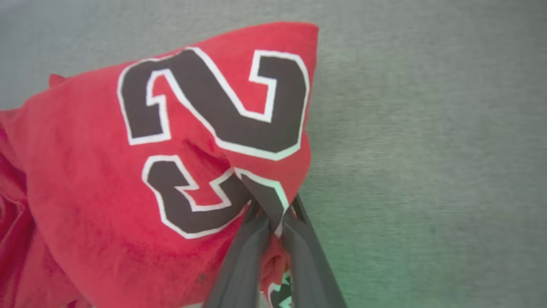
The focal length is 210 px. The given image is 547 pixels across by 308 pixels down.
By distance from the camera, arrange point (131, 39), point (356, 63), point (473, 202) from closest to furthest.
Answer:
point (473, 202) → point (356, 63) → point (131, 39)

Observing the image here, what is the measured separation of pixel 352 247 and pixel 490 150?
0.332 feet

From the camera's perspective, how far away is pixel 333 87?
14.7cm

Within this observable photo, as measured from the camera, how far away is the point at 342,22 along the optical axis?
0.160m

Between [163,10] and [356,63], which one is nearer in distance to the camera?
[356,63]

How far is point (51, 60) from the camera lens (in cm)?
20.9

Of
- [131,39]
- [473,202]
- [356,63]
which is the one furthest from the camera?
[131,39]

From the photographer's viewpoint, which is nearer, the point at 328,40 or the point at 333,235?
the point at 333,235

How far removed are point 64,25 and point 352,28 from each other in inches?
12.32

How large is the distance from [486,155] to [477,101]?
0.117 feet

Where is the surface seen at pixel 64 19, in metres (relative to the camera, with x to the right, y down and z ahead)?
(-0.245, -0.158, 0.232)

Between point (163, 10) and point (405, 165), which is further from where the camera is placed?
point (163, 10)

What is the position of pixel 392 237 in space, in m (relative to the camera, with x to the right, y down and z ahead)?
(0.069, 0.049, 0.120)

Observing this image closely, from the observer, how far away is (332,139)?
138mm

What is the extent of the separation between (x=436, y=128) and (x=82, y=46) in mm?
318

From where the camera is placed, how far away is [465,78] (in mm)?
135

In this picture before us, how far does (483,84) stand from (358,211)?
0.385ft

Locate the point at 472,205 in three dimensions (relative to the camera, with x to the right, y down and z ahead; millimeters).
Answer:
(113, 30, 114)

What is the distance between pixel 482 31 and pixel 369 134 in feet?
0.378

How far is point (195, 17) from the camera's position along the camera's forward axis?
0.185 meters

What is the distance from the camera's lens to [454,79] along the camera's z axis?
0.136 metres

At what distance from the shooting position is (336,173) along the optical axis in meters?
0.133

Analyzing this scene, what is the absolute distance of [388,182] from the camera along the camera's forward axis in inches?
5.01
